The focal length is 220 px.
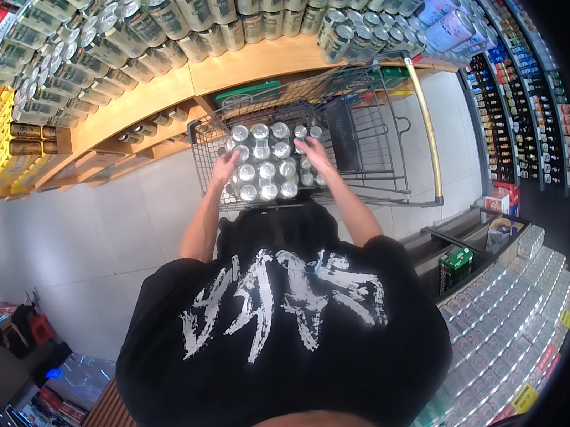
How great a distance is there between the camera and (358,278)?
0.32 meters

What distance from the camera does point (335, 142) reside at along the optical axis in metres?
0.84

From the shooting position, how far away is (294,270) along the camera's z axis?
364 millimetres

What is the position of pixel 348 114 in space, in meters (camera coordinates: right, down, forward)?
(0.245, -0.363, 0.727)

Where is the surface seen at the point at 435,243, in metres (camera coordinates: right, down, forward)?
(1.207, 0.238, 1.429)

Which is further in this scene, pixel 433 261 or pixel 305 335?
pixel 433 261

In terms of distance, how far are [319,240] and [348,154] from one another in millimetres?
441

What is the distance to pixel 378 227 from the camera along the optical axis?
18.31 inches

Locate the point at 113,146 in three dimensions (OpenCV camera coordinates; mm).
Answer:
(-774, -313, 740)

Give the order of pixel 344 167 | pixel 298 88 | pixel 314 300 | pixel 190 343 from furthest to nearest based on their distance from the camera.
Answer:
pixel 344 167 → pixel 298 88 → pixel 314 300 → pixel 190 343

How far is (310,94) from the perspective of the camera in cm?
78.0

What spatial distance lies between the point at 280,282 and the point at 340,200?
0.27 metres

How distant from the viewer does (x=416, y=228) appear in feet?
4.85

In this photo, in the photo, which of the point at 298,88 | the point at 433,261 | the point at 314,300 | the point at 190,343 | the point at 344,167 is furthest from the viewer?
the point at 433,261

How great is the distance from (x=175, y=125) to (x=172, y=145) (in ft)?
1.15

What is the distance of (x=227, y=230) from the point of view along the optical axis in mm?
595

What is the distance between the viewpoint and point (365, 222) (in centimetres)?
46.3

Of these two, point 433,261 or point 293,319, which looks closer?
point 293,319

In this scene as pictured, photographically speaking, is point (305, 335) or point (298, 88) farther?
point (298, 88)

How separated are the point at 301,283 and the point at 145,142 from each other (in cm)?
100.6

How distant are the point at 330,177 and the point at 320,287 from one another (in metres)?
0.31

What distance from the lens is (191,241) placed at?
420mm

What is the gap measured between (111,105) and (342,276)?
0.89 m
